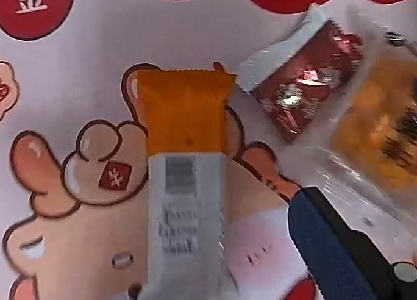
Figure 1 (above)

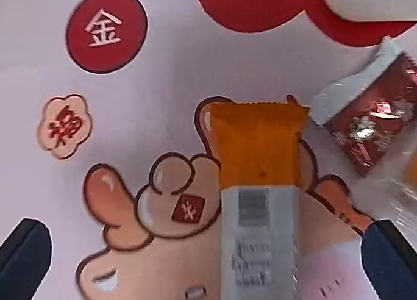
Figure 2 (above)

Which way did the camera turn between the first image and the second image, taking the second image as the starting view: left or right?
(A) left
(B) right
(B) right
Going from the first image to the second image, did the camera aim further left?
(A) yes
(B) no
(A) yes
